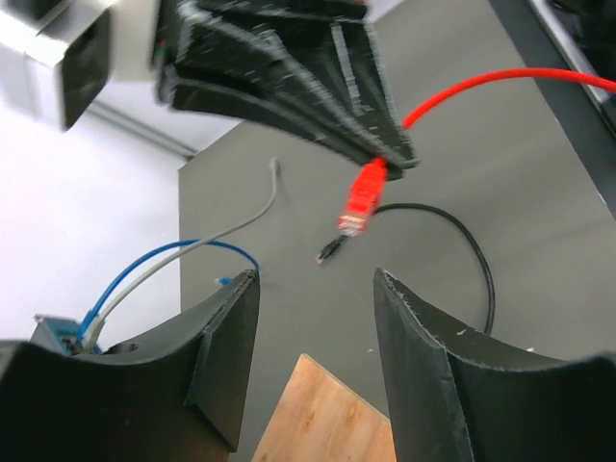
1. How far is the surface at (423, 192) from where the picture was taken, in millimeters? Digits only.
502
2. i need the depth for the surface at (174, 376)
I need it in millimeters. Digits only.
65
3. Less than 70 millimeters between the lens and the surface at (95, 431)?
Yes
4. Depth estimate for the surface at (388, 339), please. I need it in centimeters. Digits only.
11.6
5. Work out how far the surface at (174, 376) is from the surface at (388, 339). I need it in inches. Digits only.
2.8
